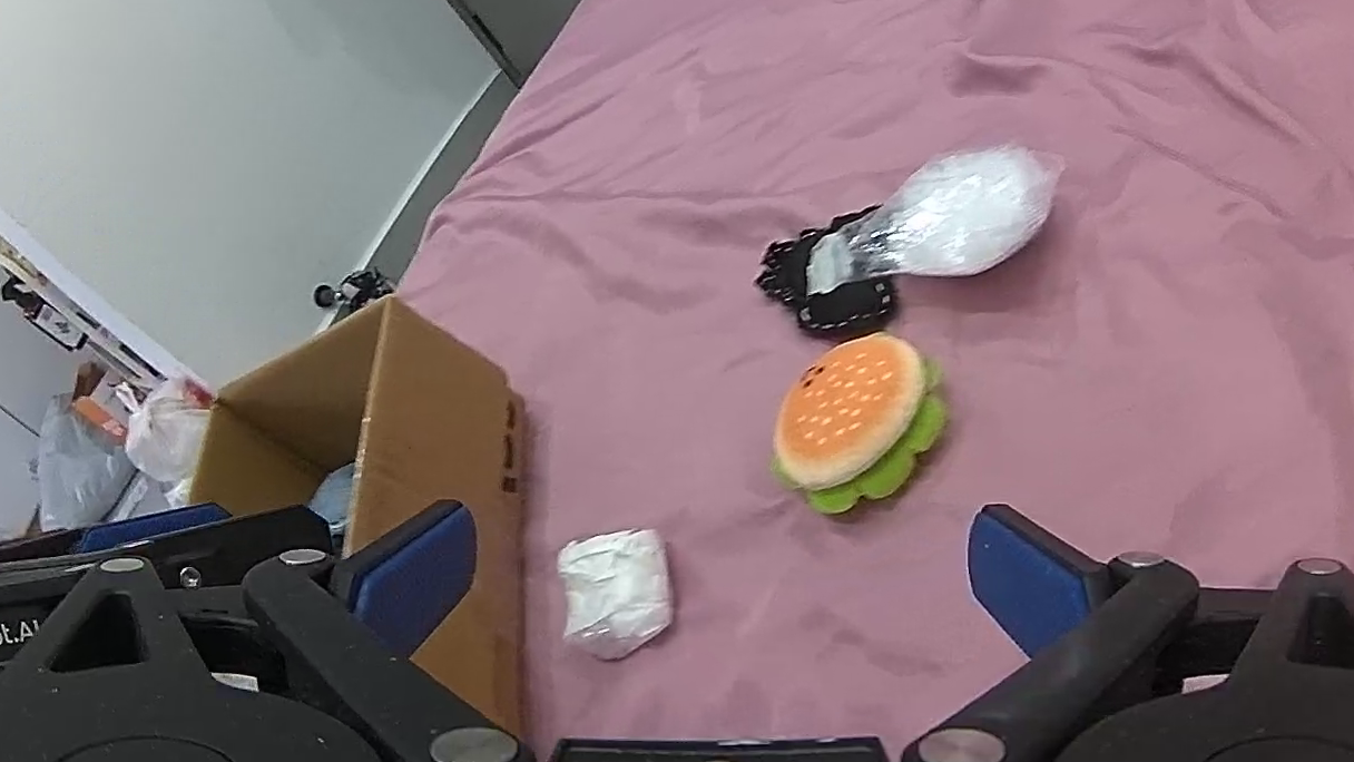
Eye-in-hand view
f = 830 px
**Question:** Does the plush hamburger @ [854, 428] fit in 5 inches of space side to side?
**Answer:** Yes

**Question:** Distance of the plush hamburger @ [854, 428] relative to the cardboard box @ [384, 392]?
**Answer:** Roughly 18.4 centimetres

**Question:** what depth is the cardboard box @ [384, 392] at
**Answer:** Roughly 31.4 centimetres

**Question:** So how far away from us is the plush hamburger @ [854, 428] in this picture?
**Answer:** Roughly 26.5 centimetres

